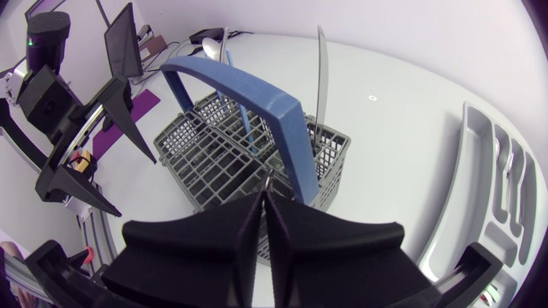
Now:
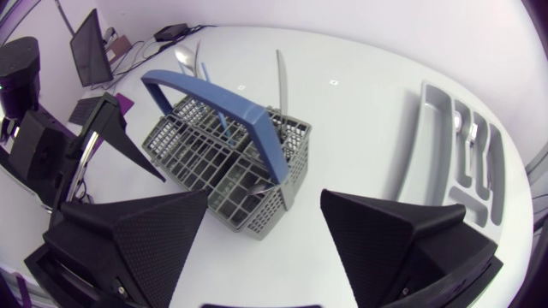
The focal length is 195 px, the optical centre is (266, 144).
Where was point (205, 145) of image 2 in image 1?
[221, 148]
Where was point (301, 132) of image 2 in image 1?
[338, 146]
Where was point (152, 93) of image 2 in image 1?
[171, 83]
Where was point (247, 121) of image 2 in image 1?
[272, 114]
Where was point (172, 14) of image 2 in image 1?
[209, 18]
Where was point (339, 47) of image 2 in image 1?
[378, 62]
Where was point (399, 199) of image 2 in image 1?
[435, 234]
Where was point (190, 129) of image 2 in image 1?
[208, 129]
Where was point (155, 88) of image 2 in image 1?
[174, 77]
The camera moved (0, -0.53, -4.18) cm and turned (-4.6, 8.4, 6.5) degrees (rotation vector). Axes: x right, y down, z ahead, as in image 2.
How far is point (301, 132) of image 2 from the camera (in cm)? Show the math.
In image 1: (338, 146)
Lens distortion: small
Corrected for the turn = (338, 146) rotated by (4.6, -8.4, -6.5) degrees = (306, 124)
Shift in y = 124 - 132 = -8 px, too small to triangulate
Depth by eye ~ 23.8 cm
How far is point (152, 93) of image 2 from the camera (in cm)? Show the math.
In image 1: (171, 83)
Lens distortion: too large to triangulate
Depth by eye ~ 24.5 cm
